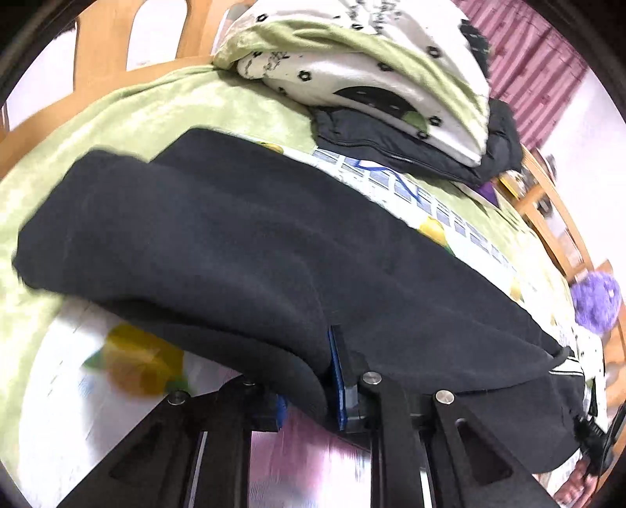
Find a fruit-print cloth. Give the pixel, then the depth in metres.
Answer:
(128, 368), 0.106 metres

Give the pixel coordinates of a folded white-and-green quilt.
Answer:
[367,66]

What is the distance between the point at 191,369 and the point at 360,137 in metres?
0.39

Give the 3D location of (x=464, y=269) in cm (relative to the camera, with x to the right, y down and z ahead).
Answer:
(19.1, -0.3, 25.0)

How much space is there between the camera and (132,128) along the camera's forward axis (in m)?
0.21

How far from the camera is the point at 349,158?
33.6cm

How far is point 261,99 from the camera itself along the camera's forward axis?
1.236ft

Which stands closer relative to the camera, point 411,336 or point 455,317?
point 411,336

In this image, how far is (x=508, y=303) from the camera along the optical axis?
261 millimetres

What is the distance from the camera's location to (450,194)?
44.7 cm

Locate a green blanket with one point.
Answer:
[128, 113]

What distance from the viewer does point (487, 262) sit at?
32.8cm

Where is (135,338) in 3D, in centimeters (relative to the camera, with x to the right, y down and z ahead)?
(-10.7, 4.2, 11.7)

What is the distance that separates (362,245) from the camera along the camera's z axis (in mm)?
205

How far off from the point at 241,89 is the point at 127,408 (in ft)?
1.80

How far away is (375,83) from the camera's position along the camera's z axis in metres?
0.31

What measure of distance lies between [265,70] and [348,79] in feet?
0.57

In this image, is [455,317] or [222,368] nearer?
[222,368]

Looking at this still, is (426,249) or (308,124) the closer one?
(426,249)

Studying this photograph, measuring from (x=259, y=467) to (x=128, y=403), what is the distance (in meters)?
0.09
